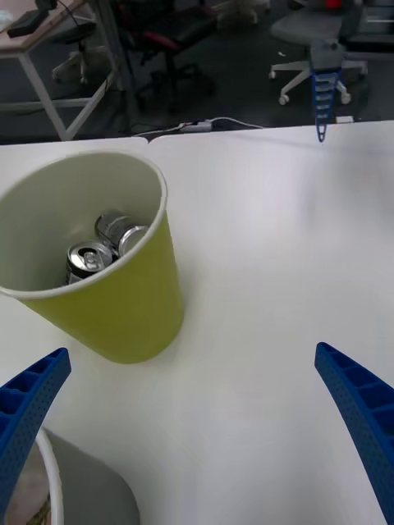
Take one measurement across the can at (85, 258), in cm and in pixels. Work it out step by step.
True size ≈ 5.4 cm
Edges: (66, 267), (108, 248)
Size in pixels = √((108 - 66)² + (267 - 248)²) = 46 px
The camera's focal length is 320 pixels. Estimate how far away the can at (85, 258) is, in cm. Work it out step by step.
Distance from the camera = focal length × true size / size in pixels = 320 × 5.4 / 46 = 37.6 cm
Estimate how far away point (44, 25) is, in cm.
187.6
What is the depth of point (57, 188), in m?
0.407
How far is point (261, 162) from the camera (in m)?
0.688
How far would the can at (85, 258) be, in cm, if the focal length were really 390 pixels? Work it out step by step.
Distance from the camera = focal length × true size / size in pixels = 390 × 5.4 / 46 = 45.8 cm
